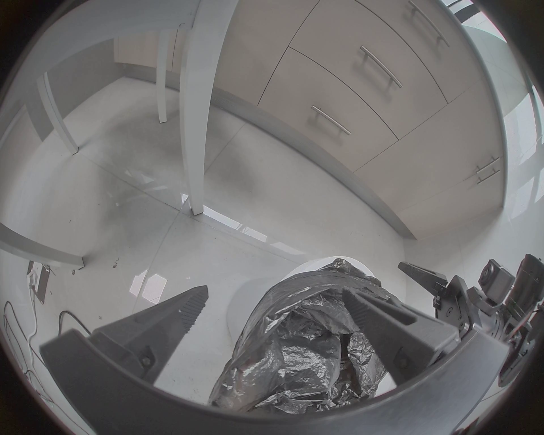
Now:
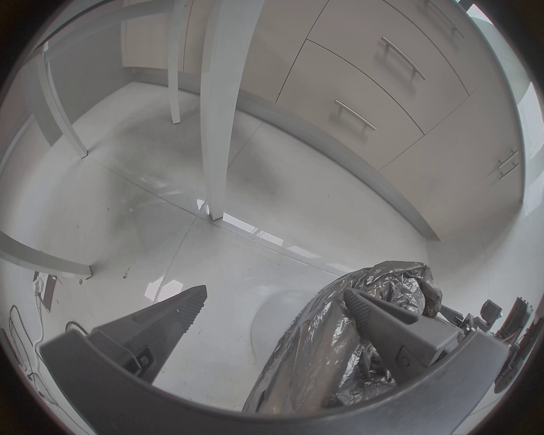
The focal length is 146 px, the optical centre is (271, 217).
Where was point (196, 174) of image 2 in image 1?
[180, 172]
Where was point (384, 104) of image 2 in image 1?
[360, 110]
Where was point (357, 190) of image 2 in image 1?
[333, 189]
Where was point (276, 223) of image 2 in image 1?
[252, 219]
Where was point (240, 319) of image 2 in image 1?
[218, 305]
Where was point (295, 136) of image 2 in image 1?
[276, 137]
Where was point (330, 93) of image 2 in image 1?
[309, 99]
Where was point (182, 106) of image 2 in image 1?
[169, 104]
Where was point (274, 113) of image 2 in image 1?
[257, 115]
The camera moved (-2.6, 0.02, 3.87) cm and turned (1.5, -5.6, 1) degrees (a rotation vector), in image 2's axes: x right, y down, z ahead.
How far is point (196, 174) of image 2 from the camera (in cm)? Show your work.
In image 1: (180, 172)
Lens distortion: too large to triangulate
Estimated depth ≈ 34.1 cm
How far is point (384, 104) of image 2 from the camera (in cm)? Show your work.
In image 1: (360, 110)
Lens distortion: too large to triangulate
Estimated depth ≈ 28.6 cm
